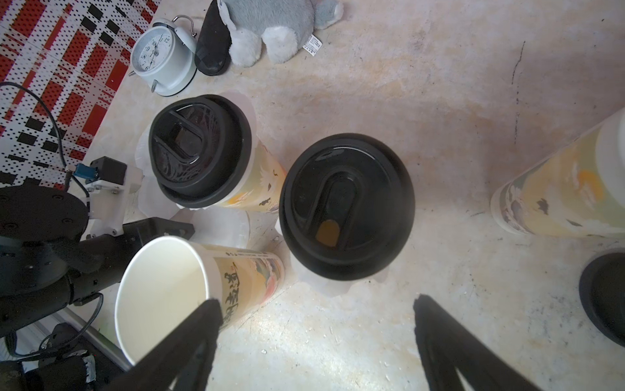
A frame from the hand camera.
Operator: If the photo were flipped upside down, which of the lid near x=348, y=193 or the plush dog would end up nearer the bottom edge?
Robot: The plush dog.
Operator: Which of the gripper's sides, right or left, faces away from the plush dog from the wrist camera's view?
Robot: Right.
